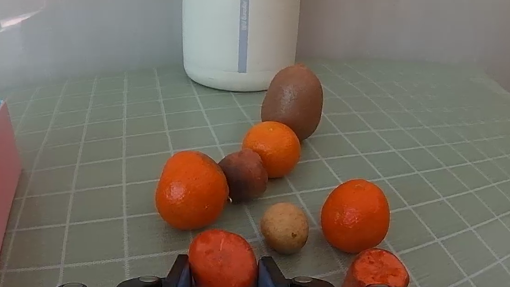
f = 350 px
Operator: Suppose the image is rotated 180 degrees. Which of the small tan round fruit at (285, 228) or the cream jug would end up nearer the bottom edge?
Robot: the cream jug
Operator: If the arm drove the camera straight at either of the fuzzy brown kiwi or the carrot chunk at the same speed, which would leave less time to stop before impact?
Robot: the carrot chunk
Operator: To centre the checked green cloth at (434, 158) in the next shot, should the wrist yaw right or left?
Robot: right
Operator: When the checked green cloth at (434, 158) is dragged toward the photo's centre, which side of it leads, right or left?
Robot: left
